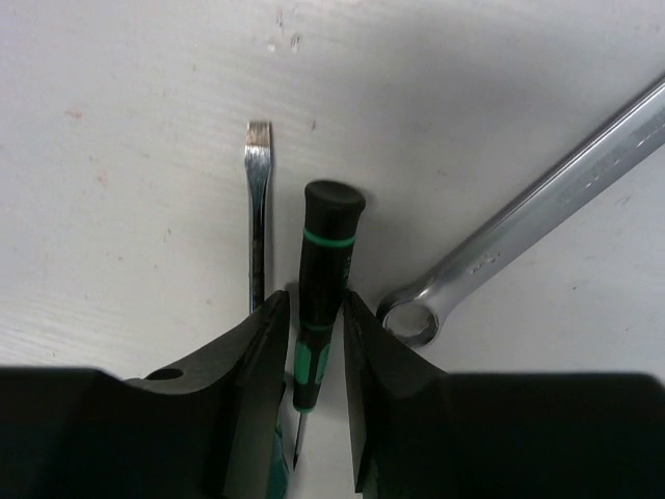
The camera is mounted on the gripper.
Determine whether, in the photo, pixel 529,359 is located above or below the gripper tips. below
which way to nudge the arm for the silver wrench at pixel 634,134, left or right right
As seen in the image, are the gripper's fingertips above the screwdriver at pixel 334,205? no
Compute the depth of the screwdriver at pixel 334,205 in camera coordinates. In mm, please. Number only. 117
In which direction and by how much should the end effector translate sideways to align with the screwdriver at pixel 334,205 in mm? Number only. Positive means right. 7
